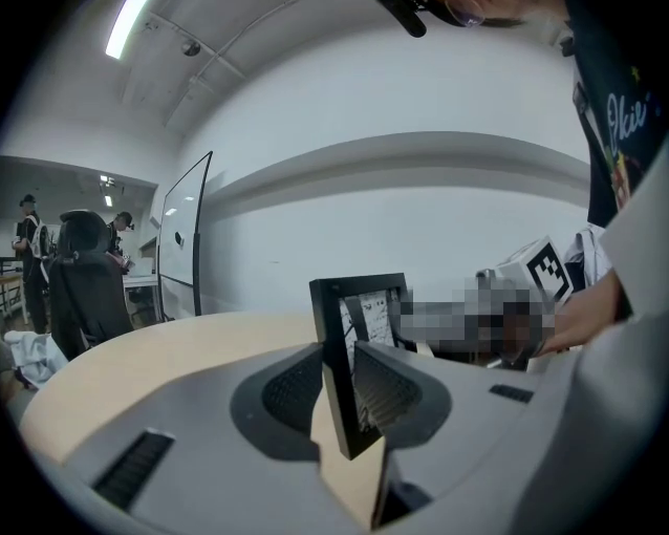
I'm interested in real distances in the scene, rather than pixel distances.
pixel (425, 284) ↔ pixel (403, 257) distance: 148 millimetres
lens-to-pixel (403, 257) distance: 638 millimetres
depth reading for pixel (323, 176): 774 millimetres
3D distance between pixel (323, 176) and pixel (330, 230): 304 millimetres
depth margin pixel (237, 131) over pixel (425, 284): 250 millimetres
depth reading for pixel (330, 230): 768 millimetres
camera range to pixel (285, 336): 515 millimetres
